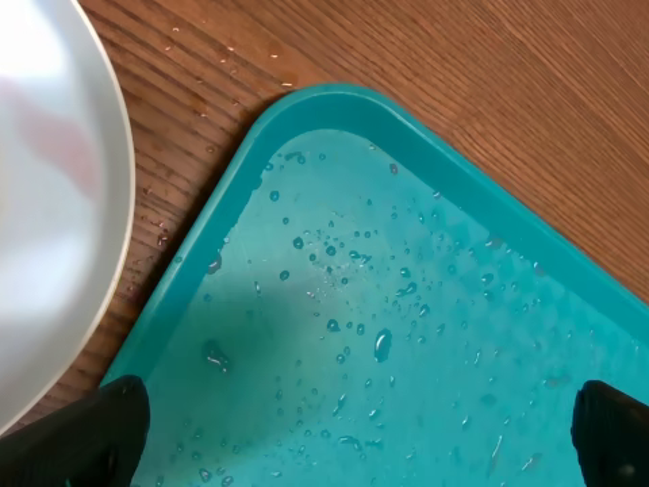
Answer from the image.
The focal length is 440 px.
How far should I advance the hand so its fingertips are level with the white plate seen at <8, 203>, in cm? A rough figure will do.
About 6 cm.
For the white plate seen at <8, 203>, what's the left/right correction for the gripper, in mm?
Left: 109 mm.
